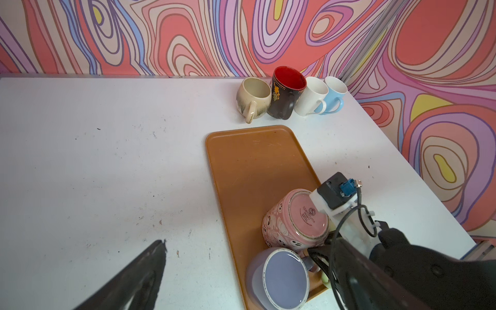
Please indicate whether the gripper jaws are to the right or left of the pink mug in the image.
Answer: left
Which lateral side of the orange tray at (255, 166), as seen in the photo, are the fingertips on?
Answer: left
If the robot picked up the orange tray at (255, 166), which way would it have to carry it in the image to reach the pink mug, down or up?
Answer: down
